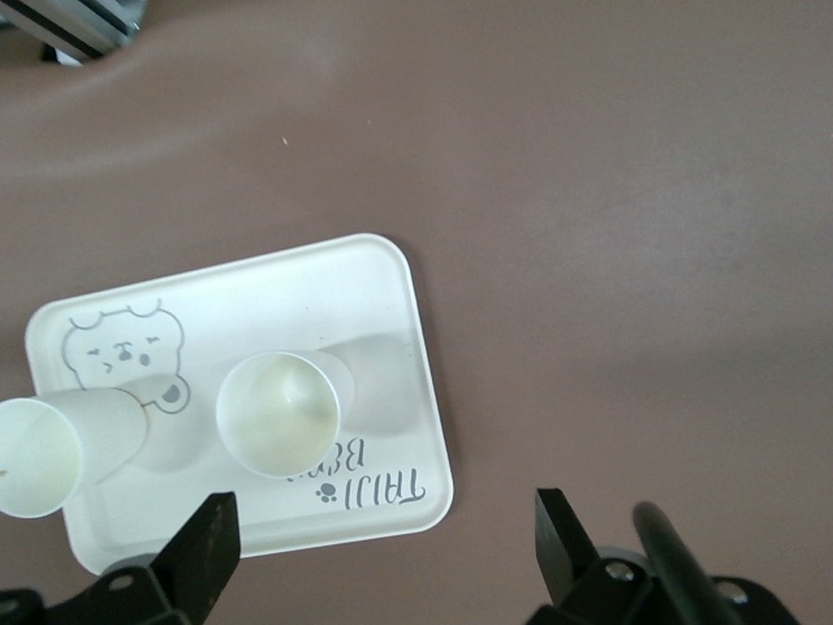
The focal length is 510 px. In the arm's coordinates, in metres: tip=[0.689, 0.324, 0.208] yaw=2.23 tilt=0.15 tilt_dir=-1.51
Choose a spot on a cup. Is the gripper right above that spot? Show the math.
Cup: at (284, 402)
Spot straight below the gripper: (437, 386)
Error right in the image ≈ -0.117 m
Error up in the image ≈ -0.013 m
Image right, in the arm's axes = (cos(yaw), sin(yaw)) = (cos(2.23), sin(2.23)) = (-0.612, 0.790)
Image up, in the arm's axes = (-sin(yaw), cos(yaw)) = (-0.790, -0.612)
Move = error right × image right + error up × image up = -0.117 × (-0.612, 0.790) + (-0.013) × (-0.790, -0.612) = (0.082, -0.084) m
Target = tip + move = (0.689, 0.324) + (0.082, -0.084) = (0.771, 0.240) m
Distance to move = √(0.082² + (-0.084)²) = 0.117 m
Lined up (within 0.02 m)? 0.117 ≥ 0.02, so no
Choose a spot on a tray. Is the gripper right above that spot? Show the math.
Tray: at (160, 339)
Spot straight below the gripper: (437, 386)
Error right in the image ≈ -0.216 m
Error up in the image ≈ 0.036 m
Image right, in the arm's axes = (cos(yaw), sin(yaw)) = (cos(2.23), sin(2.23)) = (-0.612, 0.790)
Image up, in the arm's axes = (-sin(yaw), cos(yaw)) = (-0.790, -0.612)
Move = error right × image right + error up × image up = -0.216 × (-0.612, 0.790) + 0.036 × (-0.790, -0.612) = (0.104, -0.193) m
Target = tip + move = (0.689, 0.324) + (0.104, -0.193) = (0.793, 0.131) m
Distance to move = √(0.104² + (-0.193)²) = 0.219 m
Lined up (within 0.02 m)? 0.219 ≥ 0.02, so no
